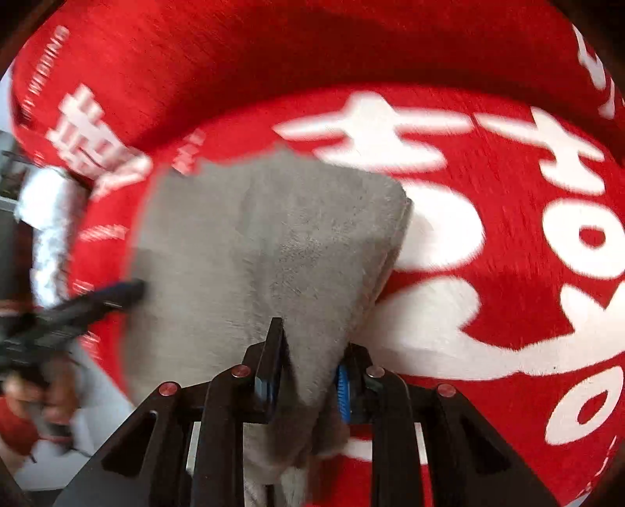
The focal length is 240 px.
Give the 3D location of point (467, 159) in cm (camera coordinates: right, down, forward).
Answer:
(14.5, -9.6, 16.7)

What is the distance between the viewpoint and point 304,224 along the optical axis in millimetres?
154

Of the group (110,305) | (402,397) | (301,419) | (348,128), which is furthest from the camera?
(348,128)

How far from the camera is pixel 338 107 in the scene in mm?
221

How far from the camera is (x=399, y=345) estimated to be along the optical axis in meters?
0.159

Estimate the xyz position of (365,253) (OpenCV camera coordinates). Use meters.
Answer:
(0.032, -0.007, 0.128)

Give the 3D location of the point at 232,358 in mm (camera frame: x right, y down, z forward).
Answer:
(-55, 68, 161)

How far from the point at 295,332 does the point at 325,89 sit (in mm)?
257

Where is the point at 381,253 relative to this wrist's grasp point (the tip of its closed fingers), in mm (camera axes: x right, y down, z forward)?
(39, -43, -3)

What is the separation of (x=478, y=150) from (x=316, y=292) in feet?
0.654

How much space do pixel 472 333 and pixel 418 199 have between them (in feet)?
0.373

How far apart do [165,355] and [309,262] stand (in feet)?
0.540

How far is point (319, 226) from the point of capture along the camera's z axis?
0.486ft

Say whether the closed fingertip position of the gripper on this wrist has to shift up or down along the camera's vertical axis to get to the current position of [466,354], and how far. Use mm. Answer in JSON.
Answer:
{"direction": "down", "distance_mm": 29}

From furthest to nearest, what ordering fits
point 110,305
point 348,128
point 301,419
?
point 348,128 → point 110,305 → point 301,419

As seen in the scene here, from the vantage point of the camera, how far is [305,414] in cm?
11.0

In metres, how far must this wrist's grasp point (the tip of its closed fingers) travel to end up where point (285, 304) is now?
0.026

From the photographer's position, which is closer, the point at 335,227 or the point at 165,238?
the point at 335,227

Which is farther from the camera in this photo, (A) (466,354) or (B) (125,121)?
(B) (125,121)

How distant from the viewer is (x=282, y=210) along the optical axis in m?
0.169

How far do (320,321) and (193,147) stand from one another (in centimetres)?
33.9

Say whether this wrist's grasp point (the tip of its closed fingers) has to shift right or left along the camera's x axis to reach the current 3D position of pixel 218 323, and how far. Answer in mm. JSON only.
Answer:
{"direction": "left", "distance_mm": 70}

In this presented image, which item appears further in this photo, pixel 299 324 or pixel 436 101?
pixel 436 101

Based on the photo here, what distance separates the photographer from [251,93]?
23.6 centimetres

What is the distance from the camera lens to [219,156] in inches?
11.06

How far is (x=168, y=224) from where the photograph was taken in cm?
22.6

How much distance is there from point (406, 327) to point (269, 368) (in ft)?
0.377
